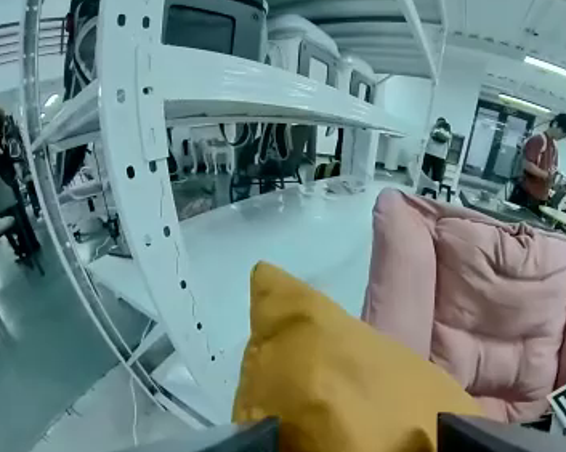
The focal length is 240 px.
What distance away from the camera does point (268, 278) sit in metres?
0.12

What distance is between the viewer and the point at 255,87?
291 millimetres

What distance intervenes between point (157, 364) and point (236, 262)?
66.2 centimetres

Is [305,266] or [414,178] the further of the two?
[414,178]

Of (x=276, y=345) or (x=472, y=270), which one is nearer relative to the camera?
(x=276, y=345)

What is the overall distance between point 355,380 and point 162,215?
0.22 metres

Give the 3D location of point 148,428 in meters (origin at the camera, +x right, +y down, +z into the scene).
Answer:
(-0.610, 0.737, 0.751)

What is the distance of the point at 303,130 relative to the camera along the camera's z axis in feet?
4.98

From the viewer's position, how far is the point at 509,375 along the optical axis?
0.29m

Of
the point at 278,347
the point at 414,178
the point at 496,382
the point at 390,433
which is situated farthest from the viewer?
the point at 414,178

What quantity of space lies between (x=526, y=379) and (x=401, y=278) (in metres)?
0.39

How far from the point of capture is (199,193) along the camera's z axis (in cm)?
195.8

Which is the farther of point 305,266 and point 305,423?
point 305,266

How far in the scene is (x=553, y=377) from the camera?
0.23 m

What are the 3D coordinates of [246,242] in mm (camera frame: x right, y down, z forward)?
(-108, 47, 740)

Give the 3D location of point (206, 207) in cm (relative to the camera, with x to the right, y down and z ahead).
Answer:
(-57.3, -14.8, 192.6)

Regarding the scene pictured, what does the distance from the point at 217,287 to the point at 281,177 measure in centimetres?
116.8

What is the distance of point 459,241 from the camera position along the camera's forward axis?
0.36m

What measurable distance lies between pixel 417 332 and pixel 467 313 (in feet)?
0.43

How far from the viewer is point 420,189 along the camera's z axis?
1809 mm

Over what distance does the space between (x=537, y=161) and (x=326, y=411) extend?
7.594 feet

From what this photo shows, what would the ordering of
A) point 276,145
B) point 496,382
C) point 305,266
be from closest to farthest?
point 496,382 < point 305,266 < point 276,145

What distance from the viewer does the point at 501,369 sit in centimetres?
30.0
